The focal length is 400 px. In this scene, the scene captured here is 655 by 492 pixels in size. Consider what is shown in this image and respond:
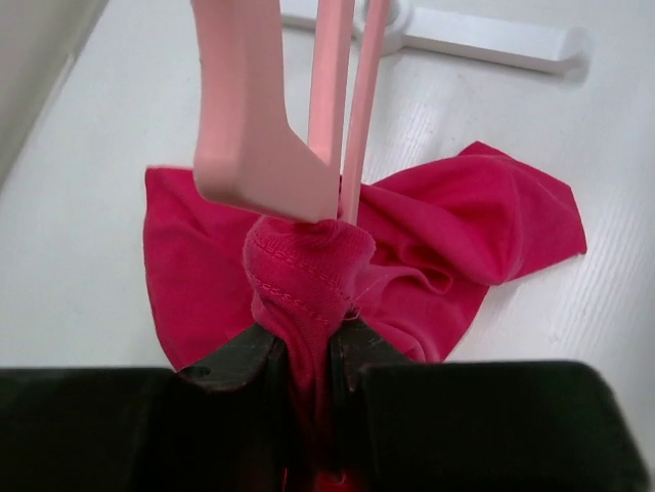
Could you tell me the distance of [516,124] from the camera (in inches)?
14.10

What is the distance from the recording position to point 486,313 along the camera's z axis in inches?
13.27

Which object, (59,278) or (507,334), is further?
(59,278)

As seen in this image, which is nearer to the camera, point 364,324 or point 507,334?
point 364,324

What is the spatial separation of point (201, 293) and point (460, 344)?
0.791 feet

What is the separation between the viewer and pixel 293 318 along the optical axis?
0.094 meters

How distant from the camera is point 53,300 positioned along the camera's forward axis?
0.432 meters

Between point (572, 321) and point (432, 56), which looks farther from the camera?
point (432, 56)

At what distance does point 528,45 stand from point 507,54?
0.018 meters

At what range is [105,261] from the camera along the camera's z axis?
1.399ft

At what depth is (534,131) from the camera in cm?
35.4

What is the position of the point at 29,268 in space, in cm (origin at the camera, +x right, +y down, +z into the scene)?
(-34.0, 1.8, 44.7)

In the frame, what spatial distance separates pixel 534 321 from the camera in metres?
0.328

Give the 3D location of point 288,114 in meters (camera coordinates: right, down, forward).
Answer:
(-0.043, -0.140, 0.409)

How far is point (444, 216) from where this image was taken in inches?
11.12

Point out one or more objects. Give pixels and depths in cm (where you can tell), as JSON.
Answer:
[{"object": "hanger", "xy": [246, 123]}, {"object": "t-shirt", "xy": [461, 236], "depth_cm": 28.0}]

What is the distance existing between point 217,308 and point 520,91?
0.343m

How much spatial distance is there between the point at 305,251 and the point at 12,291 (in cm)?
49.7
